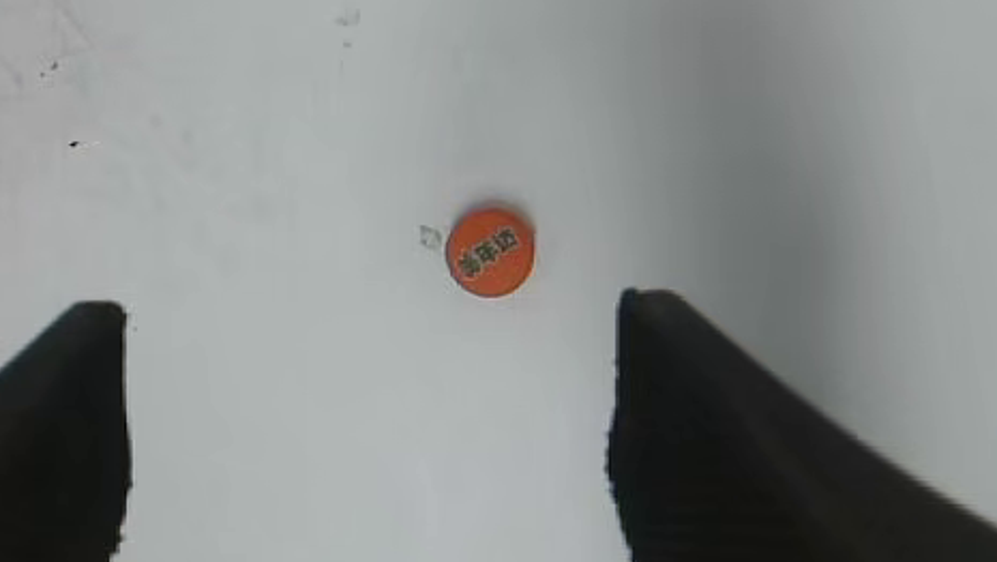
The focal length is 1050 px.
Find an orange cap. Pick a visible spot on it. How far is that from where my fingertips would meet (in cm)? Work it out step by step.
Where the fingertips would meet: pixel (372, 381), depth: about 12.1 cm
Orange cap: pixel (489, 252), depth: about 34.0 cm
Forward = object depth - fingertip depth = 34.0 - 12.1 = 21.9 cm
Right of the fingertips: about 3.6 cm
Down from the fingertips: about 0.4 cm
Total distance = sqrt(forward^2 + right^2 + down^2) = sqrt(21.9^2 + 3.6^2 + 0.4^2) = 22.2 cm
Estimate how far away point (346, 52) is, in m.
0.37
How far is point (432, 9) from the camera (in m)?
0.36
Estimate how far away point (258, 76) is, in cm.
37.1
